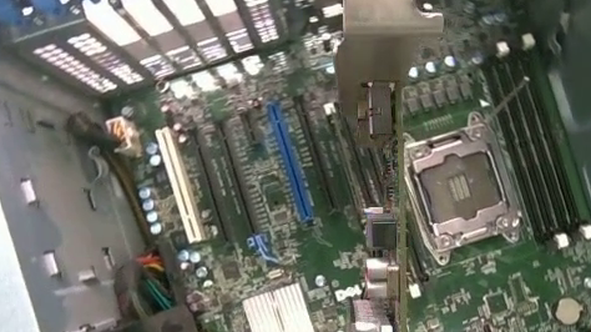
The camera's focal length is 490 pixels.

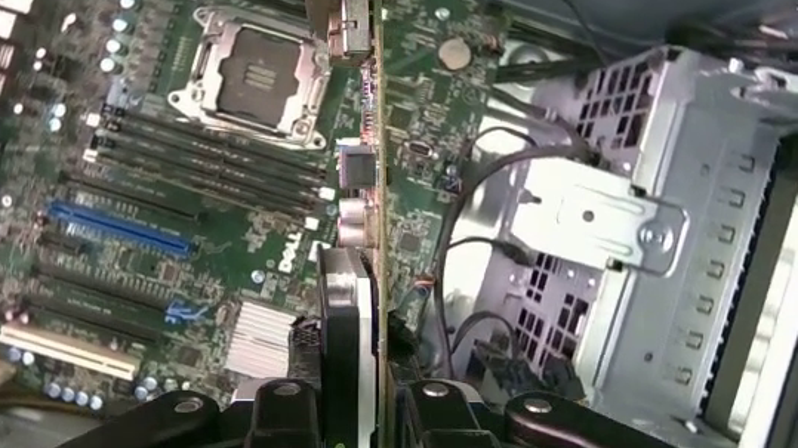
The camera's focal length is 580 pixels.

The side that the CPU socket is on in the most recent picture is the left.
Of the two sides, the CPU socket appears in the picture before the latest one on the right.
